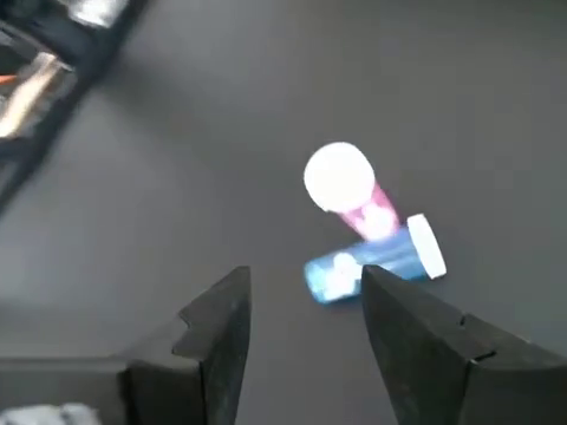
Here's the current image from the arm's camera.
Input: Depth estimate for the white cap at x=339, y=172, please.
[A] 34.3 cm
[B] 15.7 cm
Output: B
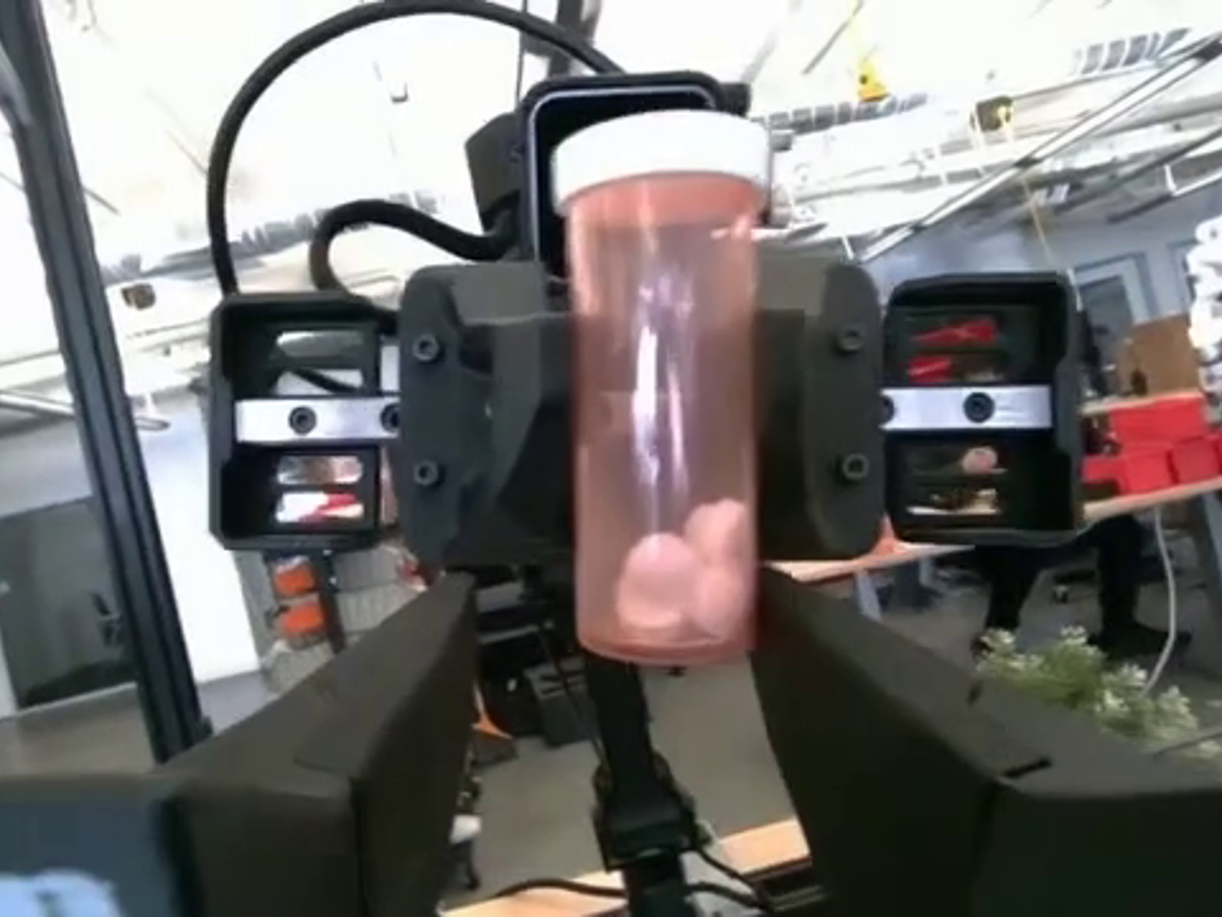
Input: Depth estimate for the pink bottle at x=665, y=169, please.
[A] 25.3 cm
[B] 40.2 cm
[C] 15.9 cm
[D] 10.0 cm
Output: D
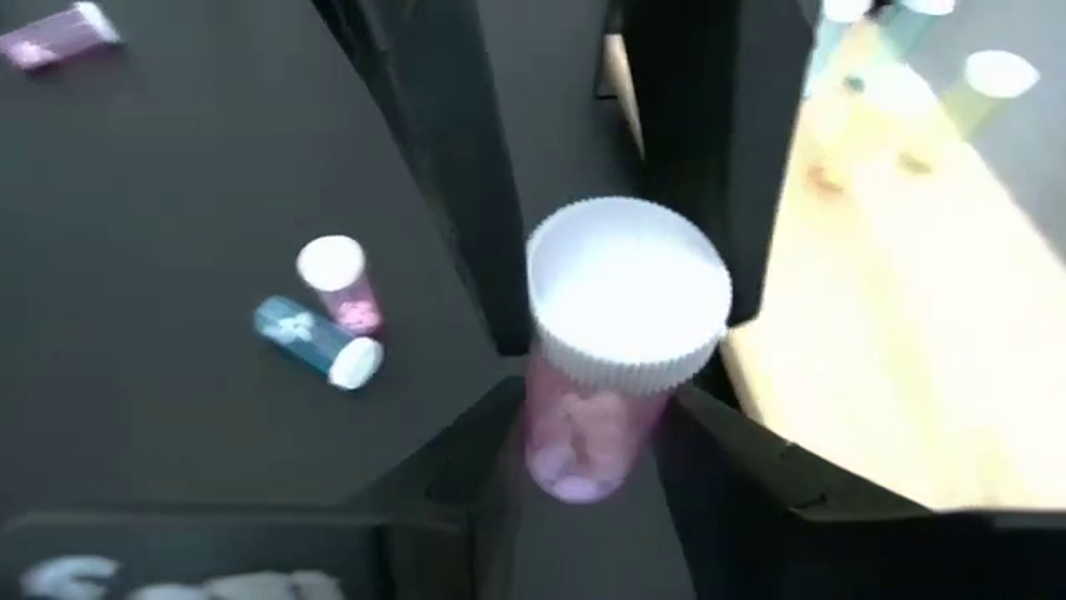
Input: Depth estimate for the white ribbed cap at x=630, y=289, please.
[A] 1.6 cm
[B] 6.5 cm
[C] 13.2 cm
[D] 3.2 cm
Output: B
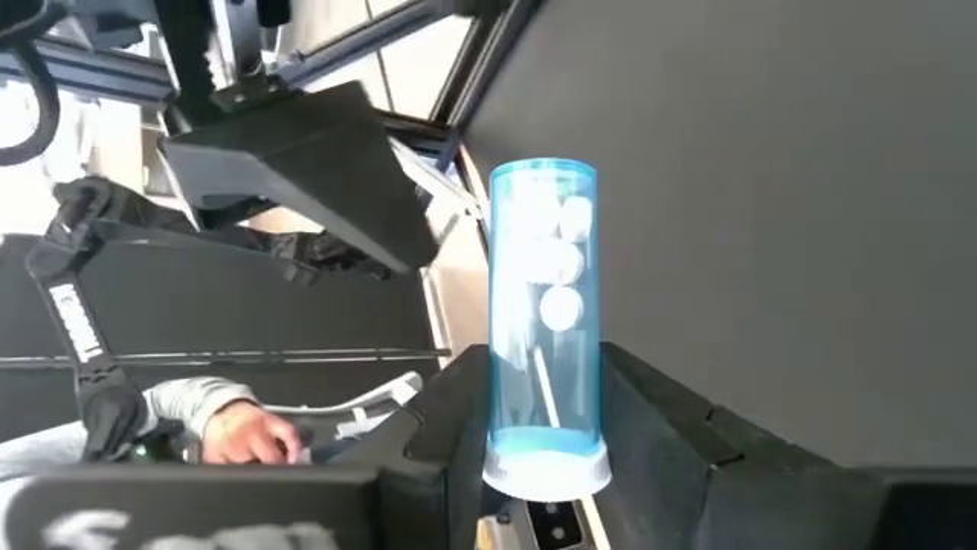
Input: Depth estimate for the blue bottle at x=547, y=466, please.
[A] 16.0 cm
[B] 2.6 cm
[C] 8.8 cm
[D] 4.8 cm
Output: C
